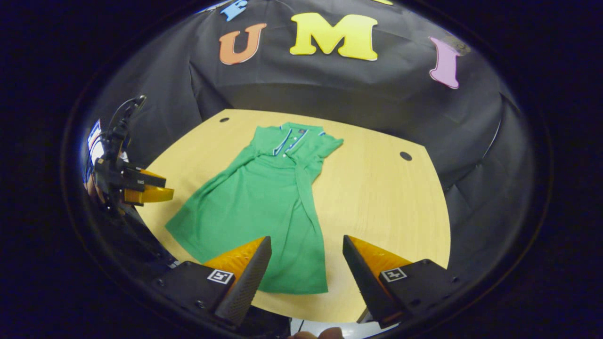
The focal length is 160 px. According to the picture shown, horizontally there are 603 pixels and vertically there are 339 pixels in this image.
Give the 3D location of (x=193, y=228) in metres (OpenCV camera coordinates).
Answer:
(-0.244, 0.140, 0.250)

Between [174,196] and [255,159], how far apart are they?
282mm

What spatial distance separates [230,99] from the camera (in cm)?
70.5

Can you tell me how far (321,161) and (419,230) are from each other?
34.5 cm

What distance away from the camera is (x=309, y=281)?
20.3cm

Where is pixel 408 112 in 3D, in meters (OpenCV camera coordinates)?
(0.440, -0.290, 0.465)

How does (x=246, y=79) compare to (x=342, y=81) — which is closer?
(x=342, y=81)

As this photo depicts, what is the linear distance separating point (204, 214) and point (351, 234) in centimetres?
32.8

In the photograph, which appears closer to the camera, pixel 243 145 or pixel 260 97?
pixel 243 145

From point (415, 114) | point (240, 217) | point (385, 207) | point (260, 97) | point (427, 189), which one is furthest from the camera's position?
point (260, 97)

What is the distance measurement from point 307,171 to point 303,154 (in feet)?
0.291

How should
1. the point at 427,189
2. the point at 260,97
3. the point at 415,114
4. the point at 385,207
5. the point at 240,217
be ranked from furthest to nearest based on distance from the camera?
the point at 260,97
the point at 415,114
the point at 427,189
the point at 385,207
the point at 240,217

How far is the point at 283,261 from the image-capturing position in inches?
9.09

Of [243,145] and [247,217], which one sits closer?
[247,217]

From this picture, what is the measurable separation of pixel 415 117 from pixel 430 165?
0.780 feet

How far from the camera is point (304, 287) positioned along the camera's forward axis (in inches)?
7.68

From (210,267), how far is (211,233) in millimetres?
229

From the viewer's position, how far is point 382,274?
0.204ft

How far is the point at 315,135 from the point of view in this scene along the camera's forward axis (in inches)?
20.83

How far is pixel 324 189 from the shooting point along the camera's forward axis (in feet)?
1.181

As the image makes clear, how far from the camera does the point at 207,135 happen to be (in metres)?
0.551

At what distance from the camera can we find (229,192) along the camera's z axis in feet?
1.092

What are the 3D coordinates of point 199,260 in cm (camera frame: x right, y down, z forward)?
(-20.6, 19.8, 19.8)
